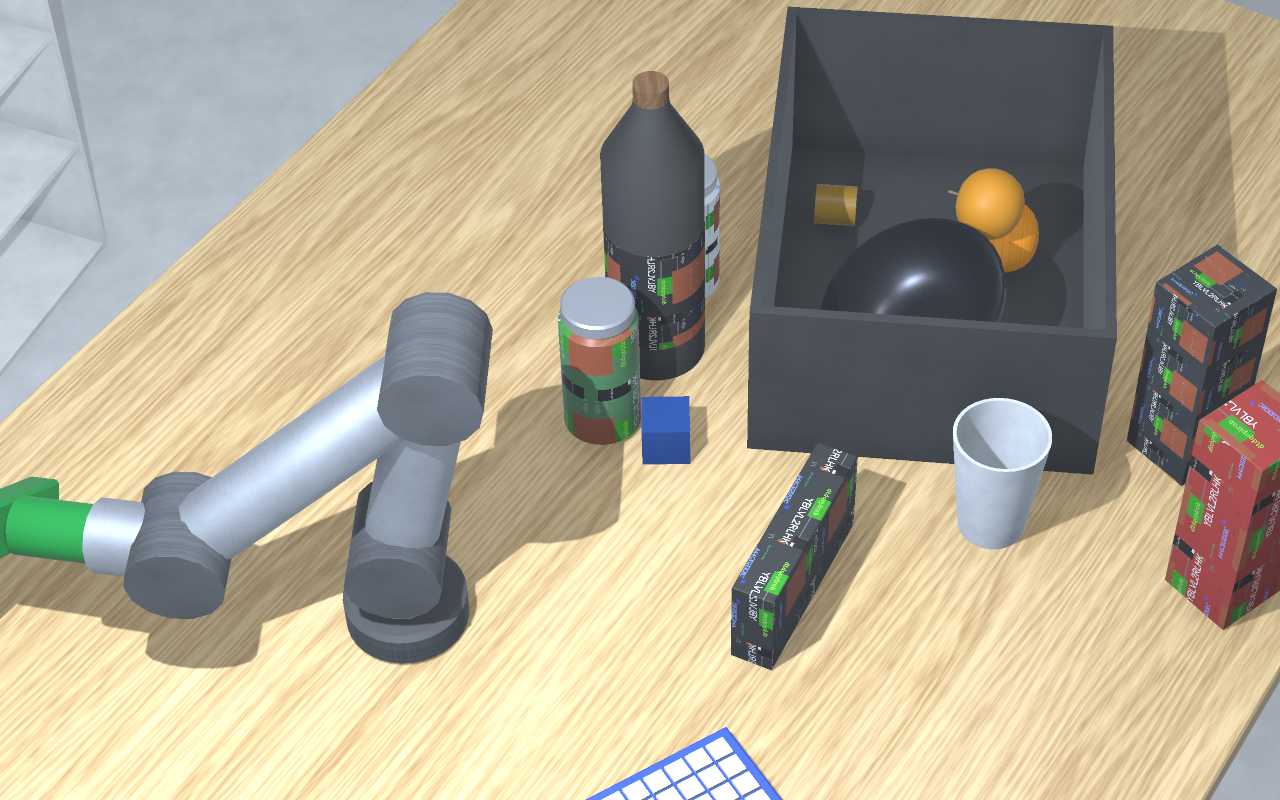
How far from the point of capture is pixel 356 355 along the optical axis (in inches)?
89.98

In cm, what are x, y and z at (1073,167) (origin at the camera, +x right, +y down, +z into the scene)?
(41.9, -22.5, 243.1)

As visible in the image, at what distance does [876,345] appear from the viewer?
208.6 centimetres

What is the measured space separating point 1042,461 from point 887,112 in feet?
1.648

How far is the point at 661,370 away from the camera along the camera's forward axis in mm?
2247

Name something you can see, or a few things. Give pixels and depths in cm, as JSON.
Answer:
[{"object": "cylinder", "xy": [835, 204], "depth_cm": 235.7}, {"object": "box", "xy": [1231, 510], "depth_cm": 196.6}]

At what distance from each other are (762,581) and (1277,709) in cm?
97.4

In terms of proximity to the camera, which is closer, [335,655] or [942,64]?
[335,655]

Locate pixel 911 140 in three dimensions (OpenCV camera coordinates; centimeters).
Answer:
(26.3, -25.1, 243.3)

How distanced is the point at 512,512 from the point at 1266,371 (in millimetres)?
687

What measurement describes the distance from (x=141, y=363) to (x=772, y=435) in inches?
22.84

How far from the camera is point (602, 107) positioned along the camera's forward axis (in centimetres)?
250.8

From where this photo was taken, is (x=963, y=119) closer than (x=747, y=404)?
No

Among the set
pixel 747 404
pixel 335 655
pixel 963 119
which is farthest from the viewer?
pixel 963 119

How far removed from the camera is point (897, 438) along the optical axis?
7.111ft

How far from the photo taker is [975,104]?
239.0 cm

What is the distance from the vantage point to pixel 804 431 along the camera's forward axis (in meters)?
2.175

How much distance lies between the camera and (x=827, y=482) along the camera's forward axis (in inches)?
80.89
